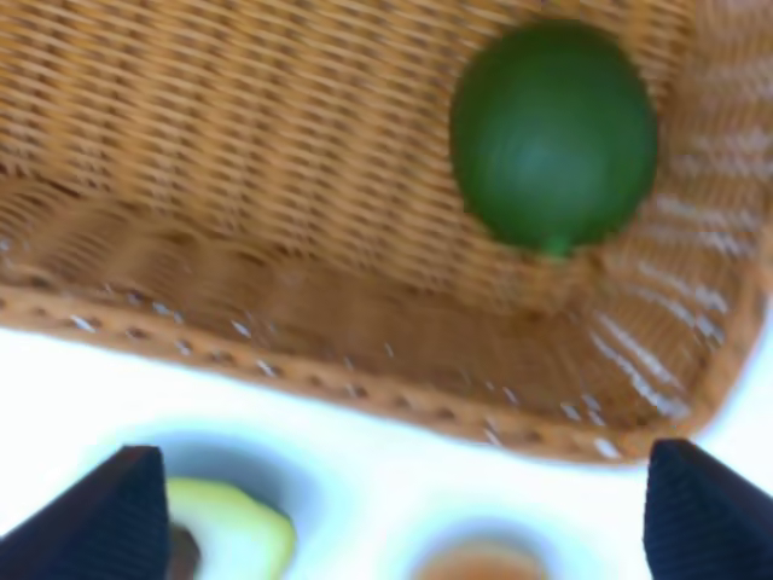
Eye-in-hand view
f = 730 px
1. How close are the fingertips to the green fruit at column 553, row 120, distance-wise in mm?
126 millimeters
